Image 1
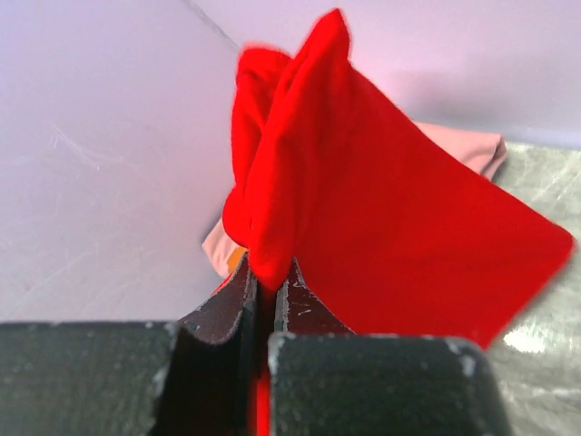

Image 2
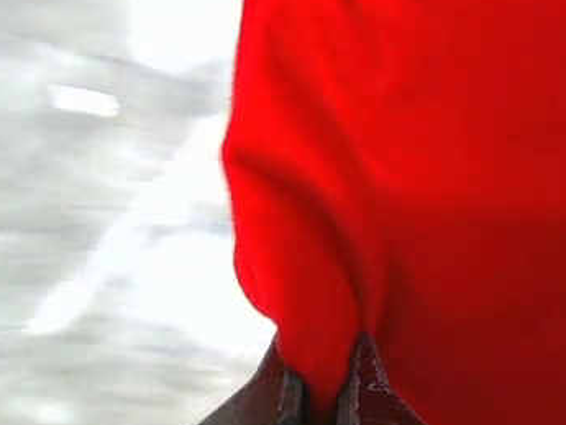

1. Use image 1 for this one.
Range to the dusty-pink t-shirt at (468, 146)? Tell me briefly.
Close to 27.1 cm.
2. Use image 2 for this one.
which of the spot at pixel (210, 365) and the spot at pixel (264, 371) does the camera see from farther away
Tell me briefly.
The spot at pixel (210, 365), by depth.
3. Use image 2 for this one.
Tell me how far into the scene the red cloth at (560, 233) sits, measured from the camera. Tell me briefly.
Maybe 13.3 cm.
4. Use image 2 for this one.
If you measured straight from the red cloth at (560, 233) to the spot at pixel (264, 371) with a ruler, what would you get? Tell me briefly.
~7.0 cm
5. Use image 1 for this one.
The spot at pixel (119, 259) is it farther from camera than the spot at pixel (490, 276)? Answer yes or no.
Yes.
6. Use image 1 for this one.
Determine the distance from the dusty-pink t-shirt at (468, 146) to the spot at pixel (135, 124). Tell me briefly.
Approximately 28.2 cm.
